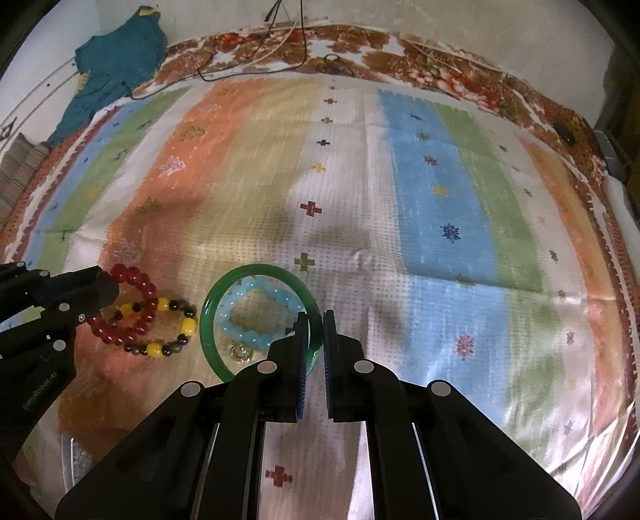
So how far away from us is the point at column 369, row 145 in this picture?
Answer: Estimated at 0.277 metres.
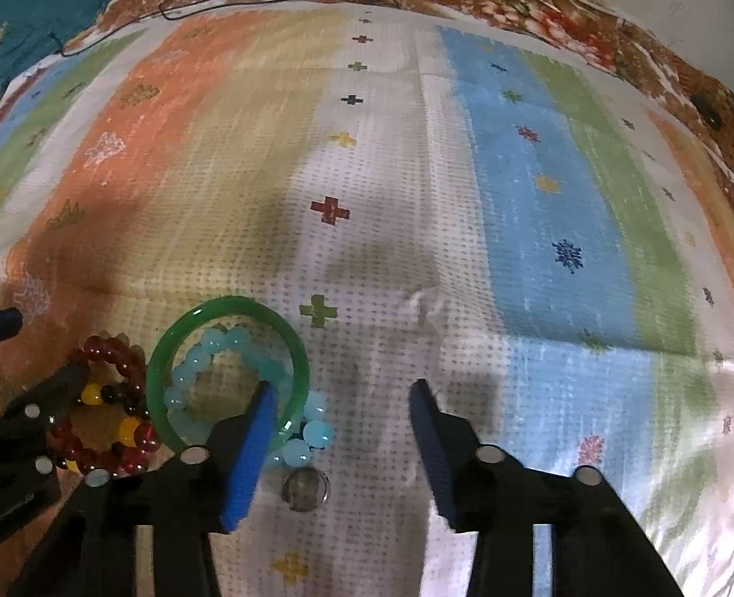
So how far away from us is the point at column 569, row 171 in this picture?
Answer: Estimated at 0.216 metres.
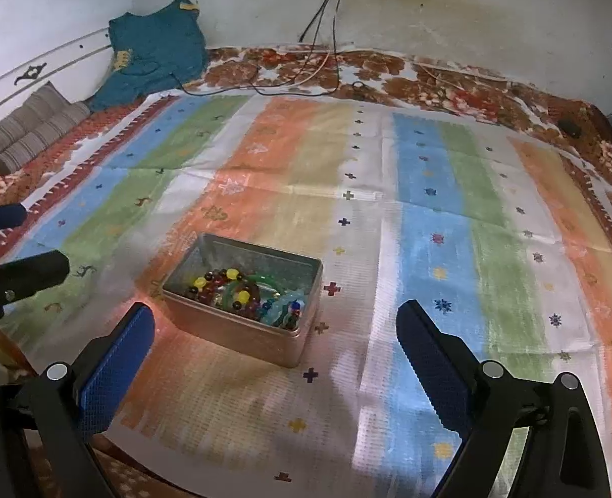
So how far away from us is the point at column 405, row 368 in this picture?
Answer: Estimated at 0.289 metres.
